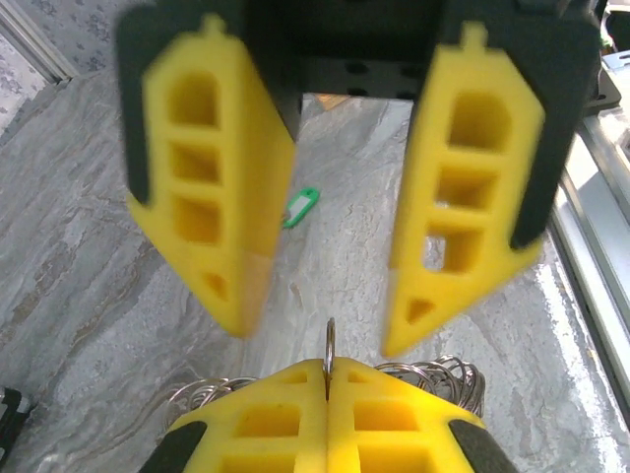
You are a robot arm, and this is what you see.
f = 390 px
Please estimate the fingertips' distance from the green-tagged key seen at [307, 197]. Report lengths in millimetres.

~282 millimetres

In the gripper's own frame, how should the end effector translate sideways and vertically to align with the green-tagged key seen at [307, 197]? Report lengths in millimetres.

left: 16 millimetres and down: 52 millimetres

